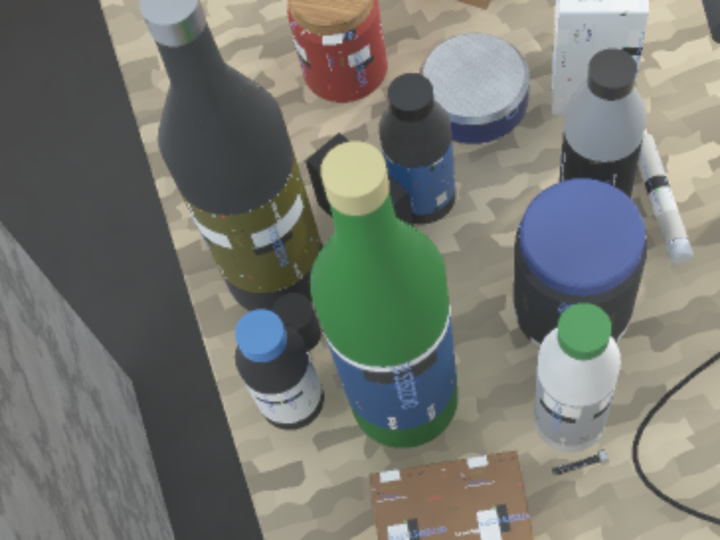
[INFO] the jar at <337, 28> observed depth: 82.8 cm
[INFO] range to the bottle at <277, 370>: 70.9 cm
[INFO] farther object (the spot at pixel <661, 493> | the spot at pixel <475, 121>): the spot at pixel <475, 121>
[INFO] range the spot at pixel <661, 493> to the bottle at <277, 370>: 26.7 cm
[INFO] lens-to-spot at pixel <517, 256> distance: 72.7 cm
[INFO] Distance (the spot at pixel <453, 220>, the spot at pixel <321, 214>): 10.1 cm
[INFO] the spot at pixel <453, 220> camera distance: 85.2 cm
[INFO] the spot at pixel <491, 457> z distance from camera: 72.8 cm
